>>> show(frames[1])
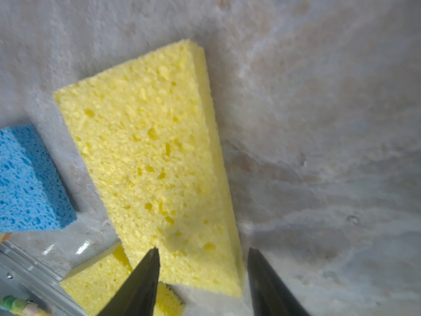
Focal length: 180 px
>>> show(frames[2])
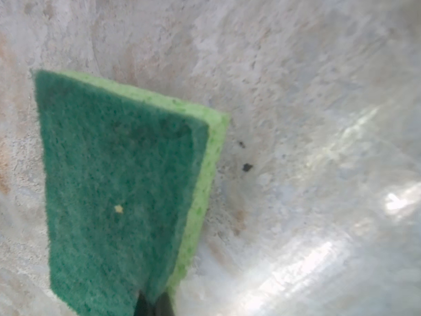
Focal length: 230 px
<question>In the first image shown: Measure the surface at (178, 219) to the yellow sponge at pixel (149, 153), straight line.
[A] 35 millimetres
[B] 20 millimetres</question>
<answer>A</answer>
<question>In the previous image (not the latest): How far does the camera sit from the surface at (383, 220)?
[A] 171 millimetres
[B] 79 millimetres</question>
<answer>B</answer>
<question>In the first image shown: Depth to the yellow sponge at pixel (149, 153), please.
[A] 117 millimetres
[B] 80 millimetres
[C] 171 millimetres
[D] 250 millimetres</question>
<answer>B</answer>
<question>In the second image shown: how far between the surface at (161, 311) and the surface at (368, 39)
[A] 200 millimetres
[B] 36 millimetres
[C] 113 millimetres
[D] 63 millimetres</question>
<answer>C</answer>
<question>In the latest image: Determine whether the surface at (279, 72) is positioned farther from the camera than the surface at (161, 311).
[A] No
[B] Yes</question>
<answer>B</answer>
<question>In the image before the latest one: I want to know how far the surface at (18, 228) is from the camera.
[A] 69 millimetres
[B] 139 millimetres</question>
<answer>B</answer>
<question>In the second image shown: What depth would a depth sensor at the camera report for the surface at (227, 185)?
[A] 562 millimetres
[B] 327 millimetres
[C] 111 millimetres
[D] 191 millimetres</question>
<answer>C</answer>
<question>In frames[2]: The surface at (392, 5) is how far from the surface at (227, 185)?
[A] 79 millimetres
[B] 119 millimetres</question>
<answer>A</answer>
